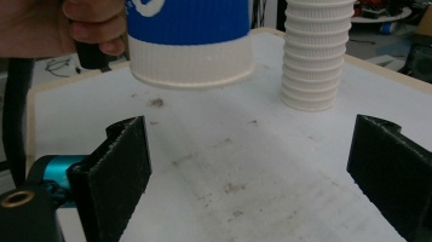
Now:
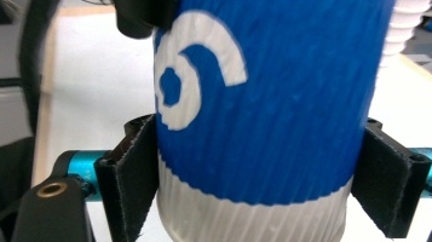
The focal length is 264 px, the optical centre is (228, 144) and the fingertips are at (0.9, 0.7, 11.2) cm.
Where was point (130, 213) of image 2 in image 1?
[106, 222]
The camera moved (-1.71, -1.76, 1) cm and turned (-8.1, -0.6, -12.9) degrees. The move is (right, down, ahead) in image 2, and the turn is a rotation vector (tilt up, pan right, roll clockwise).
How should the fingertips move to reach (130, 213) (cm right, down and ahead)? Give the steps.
In image 1: (106, 222)
Lens distortion: small
Corrected for the turn = (106, 222) rotated by (8.1, 0.6, 12.9) degrees = (102, 155)
Shift in y = 155 - 213 = -58 px
Pixels from centre = 155 - 144 = 11 px
Depth = (focal length · move down - pixels from centre · move ahead) / shift = (264 · (-1.76) - 11 · 1) / (-58) = (-464.64 - 11) / (-58) = -475.64 / (-58) = 8.2 cm
Right of the camera = (x - centre x) · depth / focal length = (130 - 228) · 8.2 / 264 = -3.0 cm
Down from the camera = (y - centre y) · depth / focal length = (213 - 144) · 8.2 / 264 = 2.1 cm
Offset = (right, down, depth) - fingertips = (-3.0, 2.1, 8.2) - (0.9, 0.7, 11.2) = (-3.9, 1.4, -3.0) cm
Between the fingers? maybe
